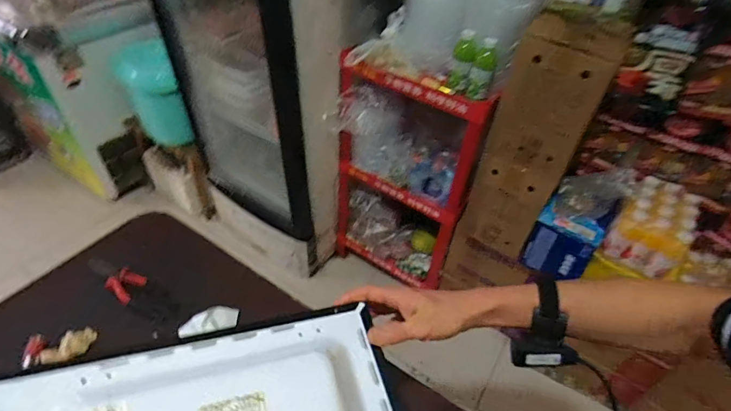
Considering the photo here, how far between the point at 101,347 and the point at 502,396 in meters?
1.176

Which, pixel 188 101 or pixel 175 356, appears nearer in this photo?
pixel 175 356

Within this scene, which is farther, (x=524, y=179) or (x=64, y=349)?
(x=524, y=179)

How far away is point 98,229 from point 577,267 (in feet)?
6.994

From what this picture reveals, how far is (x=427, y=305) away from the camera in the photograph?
45.8 cm

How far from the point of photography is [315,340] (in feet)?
1.469

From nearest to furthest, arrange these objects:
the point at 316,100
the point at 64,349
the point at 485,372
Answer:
1. the point at 64,349
2. the point at 316,100
3. the point at 485,372

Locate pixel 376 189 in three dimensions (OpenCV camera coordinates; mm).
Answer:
(39, -59, 1447)

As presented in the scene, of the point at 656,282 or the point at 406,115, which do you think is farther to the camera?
the point at 406,115

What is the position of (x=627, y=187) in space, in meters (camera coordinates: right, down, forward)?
(0.698, -0.047, 1.062)

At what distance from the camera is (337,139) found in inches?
52.46

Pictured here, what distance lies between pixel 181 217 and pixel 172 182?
0.673ft

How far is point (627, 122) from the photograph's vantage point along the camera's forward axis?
115.4 centimetres

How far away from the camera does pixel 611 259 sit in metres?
1.111

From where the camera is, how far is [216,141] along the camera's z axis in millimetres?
1599

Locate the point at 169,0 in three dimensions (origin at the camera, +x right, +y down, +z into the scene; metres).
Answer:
(-0.635, -0.667, 1.338)

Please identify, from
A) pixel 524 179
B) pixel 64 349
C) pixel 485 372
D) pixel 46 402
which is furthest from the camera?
pixel 485 372

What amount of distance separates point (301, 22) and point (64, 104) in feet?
3.947

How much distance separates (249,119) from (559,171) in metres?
1.007

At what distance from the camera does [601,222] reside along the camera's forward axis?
1.115 metres

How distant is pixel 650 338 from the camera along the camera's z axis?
0.414 meters

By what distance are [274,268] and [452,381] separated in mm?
888

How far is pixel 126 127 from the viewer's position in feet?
5.898
